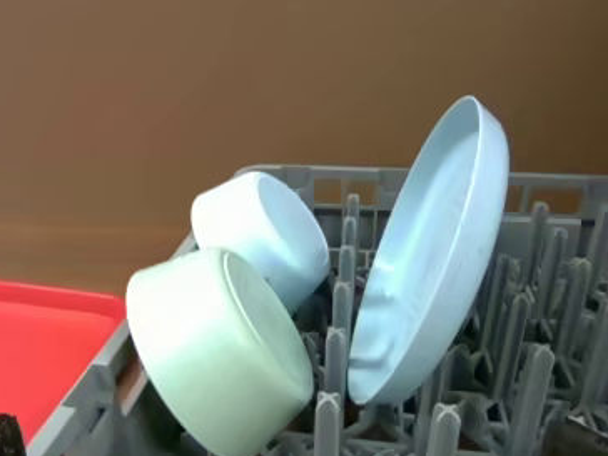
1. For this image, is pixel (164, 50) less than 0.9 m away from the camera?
yes
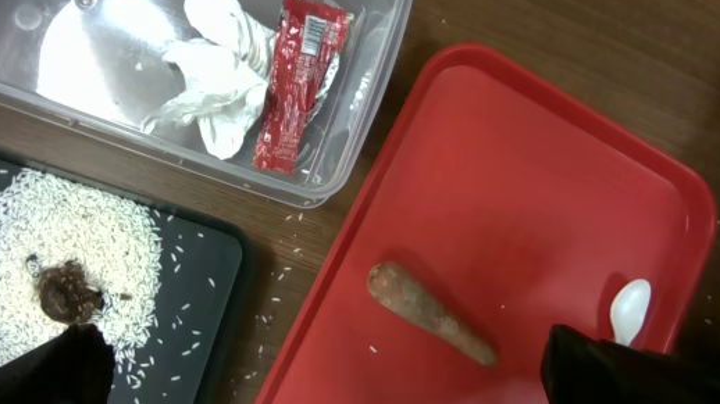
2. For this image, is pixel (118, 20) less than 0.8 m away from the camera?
yes
